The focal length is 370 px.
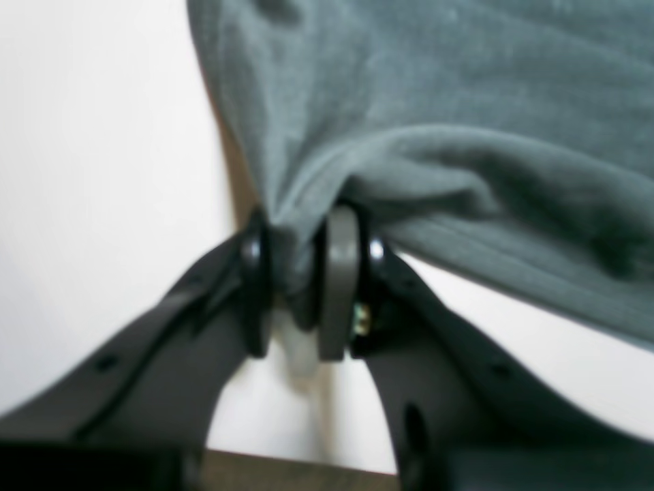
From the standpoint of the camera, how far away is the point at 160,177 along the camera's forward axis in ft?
0.36

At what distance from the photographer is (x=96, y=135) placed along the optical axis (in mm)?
107

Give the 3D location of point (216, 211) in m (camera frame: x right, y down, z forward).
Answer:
(-0.034, -0.011, 0.112)

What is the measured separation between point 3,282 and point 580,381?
0.20m

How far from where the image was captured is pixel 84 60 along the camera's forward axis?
0.350ft

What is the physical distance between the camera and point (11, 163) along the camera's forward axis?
10.5 cm

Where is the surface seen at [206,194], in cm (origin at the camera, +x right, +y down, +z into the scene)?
(-3.7, -1.6, 11.2)

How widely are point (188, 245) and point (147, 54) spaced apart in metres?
0.06

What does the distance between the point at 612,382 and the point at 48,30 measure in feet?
0.72

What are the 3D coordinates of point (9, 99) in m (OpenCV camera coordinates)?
(-0.095, -0.044, 0.104)

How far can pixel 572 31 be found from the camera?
0.416 ft

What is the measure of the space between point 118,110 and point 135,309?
60 millimetres

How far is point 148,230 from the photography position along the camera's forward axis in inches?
4.31

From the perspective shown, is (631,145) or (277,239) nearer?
(277,239)

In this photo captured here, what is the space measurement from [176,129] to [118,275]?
0.05 meters

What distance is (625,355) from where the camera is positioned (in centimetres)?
13.8

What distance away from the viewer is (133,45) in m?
0.11

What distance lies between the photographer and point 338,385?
0.12 meters

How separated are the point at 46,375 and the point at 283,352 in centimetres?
7.4
